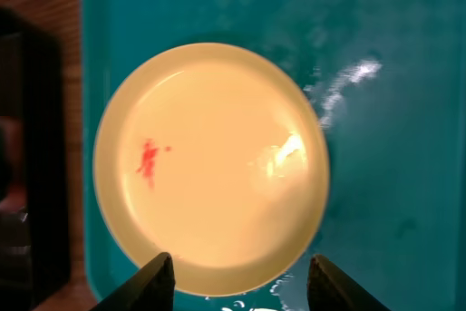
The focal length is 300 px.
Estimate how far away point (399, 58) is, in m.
0.19
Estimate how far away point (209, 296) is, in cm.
22.6
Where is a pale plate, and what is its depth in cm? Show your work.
Pixel: (210, 160)
Endpoints: (211, 43), (211, 295)
Size in pixels = 295 - 43 = 252 px
Physical size ≈ 19.1 cm
Distance = focal length · physical size / size in pixels = 300 · 19.1 / 252 = 22.7 cm
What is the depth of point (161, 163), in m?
0.24
